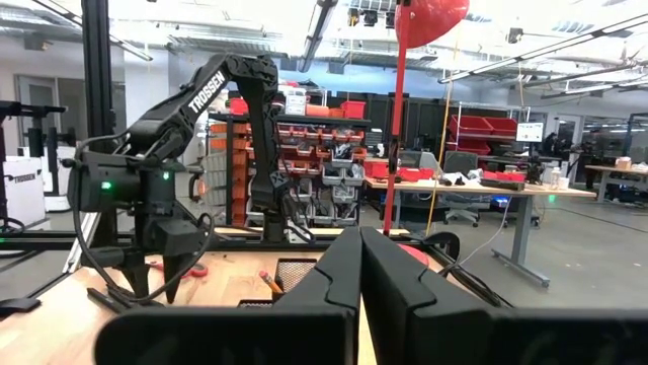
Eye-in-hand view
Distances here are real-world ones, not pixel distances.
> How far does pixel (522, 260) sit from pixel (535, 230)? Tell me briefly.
About 1.33 m, straight-line.
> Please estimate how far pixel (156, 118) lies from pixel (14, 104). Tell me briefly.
About 2.55 m.
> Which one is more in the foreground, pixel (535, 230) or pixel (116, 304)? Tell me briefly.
It's pixel (116, 304).
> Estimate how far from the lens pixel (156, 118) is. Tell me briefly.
Roughly 0.48 m.
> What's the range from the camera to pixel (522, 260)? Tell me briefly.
2.61 m or so.
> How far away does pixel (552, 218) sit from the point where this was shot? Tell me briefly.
Somewhere near 4.25 m.
